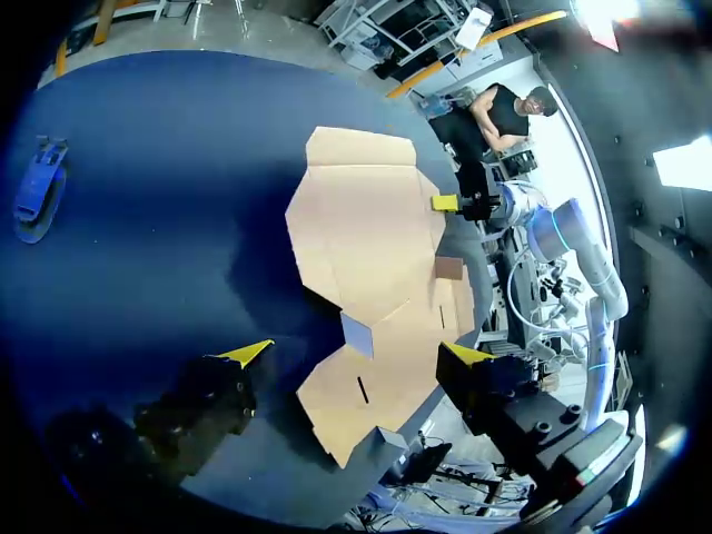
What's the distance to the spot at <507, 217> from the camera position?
39.8 cm

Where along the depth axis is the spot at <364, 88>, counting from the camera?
45.1 cm

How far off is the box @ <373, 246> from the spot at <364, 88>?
43.9 cm

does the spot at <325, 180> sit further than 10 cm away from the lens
yes

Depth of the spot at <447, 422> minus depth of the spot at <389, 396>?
143.0 cm

